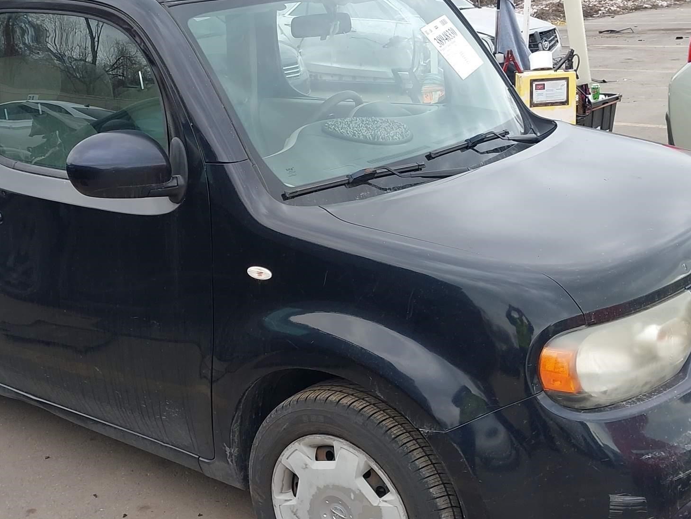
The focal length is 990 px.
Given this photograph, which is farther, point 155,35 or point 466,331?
point 155,35

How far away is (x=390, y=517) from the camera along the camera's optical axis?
2794 mm

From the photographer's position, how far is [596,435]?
2514 mm

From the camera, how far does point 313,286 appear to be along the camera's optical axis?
2.79m

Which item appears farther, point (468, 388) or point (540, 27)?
point (540, 27)

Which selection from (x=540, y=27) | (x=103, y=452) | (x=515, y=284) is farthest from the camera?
(x=540, y=27)

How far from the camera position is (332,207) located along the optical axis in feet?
9.52

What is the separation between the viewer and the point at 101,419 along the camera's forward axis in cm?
354

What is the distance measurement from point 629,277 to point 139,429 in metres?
1.74

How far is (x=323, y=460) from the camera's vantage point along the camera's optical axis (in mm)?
2933

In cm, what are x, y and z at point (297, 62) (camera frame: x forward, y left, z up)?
(336, 16, 66)

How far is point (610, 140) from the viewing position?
3746 mm

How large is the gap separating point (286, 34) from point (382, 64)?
0.41m

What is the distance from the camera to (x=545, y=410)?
2.52m

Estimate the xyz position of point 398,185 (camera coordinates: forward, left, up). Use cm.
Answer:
(306, -16, 23)

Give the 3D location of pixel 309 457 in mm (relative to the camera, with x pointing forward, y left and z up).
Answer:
(2931, 106, -589)

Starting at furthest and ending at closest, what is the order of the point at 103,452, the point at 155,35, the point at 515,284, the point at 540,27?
the point at 540,27 > the point at 103,452 > the point at 155,35 > the point at 515,284

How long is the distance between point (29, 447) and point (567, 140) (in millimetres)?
2551

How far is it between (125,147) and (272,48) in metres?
0.66

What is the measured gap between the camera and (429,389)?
2.59 metres

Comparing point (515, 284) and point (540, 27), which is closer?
point (515, 284)

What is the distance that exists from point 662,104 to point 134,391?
31.1ft

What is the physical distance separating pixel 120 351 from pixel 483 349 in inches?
52.9
